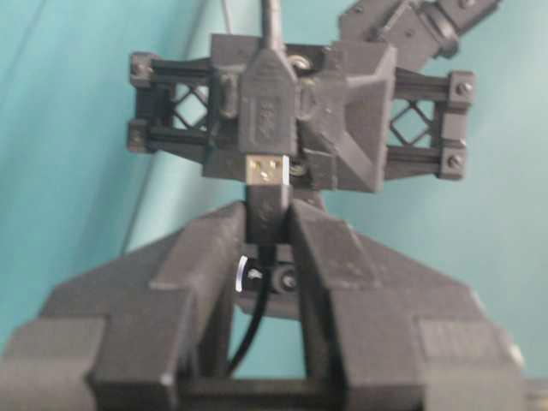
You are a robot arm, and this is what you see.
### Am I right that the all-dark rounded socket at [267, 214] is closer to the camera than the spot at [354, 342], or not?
no

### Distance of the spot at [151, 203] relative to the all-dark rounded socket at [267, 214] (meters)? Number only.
0.453

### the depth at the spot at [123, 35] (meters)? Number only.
0.462

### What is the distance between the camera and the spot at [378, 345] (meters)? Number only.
0.070

